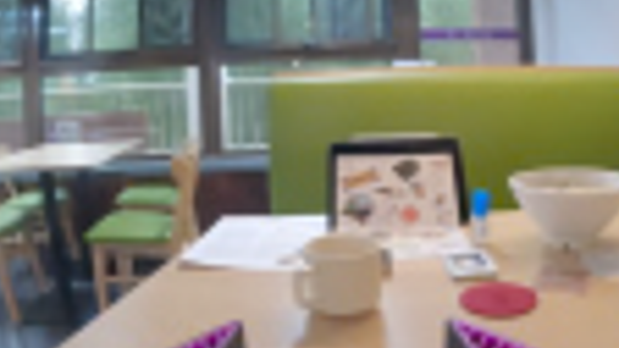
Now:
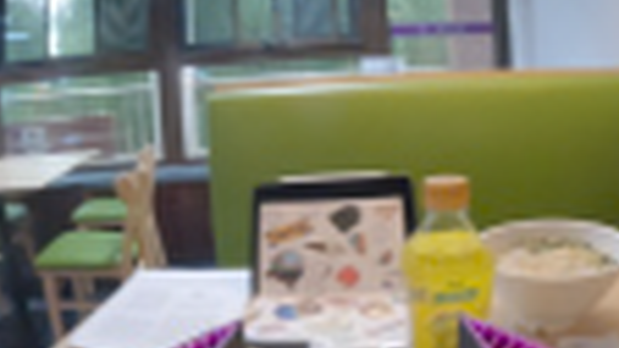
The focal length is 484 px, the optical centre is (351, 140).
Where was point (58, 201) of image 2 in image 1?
[100, 187]
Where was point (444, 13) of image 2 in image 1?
[472, 20]
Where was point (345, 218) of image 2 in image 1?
[406, 169]
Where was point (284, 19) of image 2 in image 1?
[321, 21]
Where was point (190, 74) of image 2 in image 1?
[228, 72]
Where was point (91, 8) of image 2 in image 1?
[135, 5]
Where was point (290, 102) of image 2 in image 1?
[343, 87]
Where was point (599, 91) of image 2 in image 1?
[612, 84]
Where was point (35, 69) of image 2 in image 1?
[78, 62]
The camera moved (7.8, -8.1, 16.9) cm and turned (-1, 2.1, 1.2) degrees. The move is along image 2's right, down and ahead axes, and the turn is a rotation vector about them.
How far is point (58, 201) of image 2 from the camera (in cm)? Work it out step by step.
Match in image 1: (100, 187)
Lens distortion: too large to triangulate
Depth by eye: about 241.9 cm
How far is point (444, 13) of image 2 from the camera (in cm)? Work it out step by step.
Match in image 1: (472, 20)
Lens distortion: small
Corrected for the turn = (472, 20) rotated by (1, -2.1, -1.2) degrees = (451, 10)
Shift in x = 451 - 444 = 7 px, too small to triangulate
Depth by eye: about 265.6 cm
